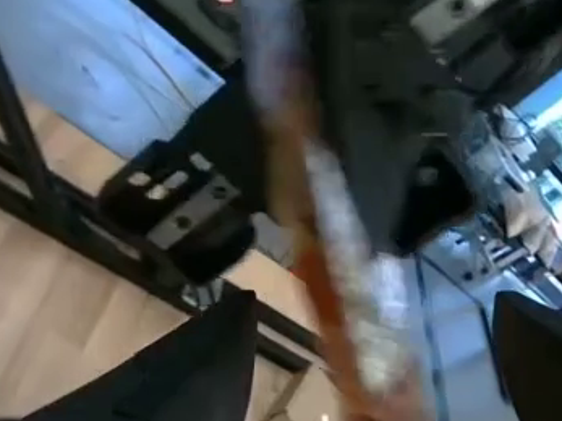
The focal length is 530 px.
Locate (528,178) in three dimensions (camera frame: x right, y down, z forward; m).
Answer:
(1.166, -0.149, 2.370)

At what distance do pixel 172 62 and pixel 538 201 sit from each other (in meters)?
1.978

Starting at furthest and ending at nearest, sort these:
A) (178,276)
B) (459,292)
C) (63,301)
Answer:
(459,292) → (63,301) → (178,276)

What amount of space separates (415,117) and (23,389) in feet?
1.626

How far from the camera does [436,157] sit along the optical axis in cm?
19.4

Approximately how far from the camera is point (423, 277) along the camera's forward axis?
134.44 inches

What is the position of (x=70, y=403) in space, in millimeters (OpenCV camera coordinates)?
(-24, 23, 63)

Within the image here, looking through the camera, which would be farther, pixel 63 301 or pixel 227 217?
pixel 63 301

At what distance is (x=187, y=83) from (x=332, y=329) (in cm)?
288.9

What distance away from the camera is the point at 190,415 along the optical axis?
68 millimetres

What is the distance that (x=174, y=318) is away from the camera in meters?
0.680

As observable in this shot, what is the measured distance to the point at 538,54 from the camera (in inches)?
6.39

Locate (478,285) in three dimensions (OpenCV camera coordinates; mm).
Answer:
(1546, 588, 3958)

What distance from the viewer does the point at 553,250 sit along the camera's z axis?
234.7cm

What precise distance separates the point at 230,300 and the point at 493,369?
3594 mm

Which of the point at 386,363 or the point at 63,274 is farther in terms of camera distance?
the point at 63,274

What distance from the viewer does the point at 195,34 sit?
84.7 cm

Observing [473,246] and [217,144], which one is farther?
[473,246]

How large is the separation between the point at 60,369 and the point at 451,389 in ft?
8.591

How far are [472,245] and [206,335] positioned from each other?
4.479 metres

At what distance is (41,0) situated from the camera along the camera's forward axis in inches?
94.52

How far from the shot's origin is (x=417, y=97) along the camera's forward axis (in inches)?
6.00

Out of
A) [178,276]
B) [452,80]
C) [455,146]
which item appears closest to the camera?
[452,80]
